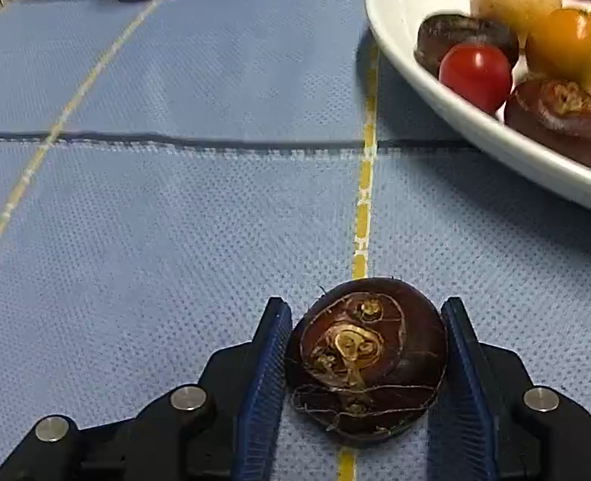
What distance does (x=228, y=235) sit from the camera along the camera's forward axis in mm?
163

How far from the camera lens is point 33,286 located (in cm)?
16.1

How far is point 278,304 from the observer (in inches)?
4.73

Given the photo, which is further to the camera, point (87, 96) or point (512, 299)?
point (87, 96)

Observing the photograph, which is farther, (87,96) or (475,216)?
(87,96)

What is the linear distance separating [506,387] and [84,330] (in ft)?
0.431

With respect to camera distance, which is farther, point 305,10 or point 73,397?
point 305,10

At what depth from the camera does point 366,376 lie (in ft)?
0.338

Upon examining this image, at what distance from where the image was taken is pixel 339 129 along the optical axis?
187mm

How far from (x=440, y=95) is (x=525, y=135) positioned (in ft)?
0.106

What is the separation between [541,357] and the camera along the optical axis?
0.121m

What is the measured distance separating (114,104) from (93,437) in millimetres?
184

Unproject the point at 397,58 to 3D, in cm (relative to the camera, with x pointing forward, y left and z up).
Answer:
(15.0, -3.4, 6.3)

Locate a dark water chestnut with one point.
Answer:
(366,362)

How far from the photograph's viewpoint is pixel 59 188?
189mm

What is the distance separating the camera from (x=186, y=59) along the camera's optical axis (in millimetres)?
235

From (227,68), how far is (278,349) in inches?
6.40

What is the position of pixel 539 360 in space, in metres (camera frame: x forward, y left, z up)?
(0.121, -0.070, -0.037)
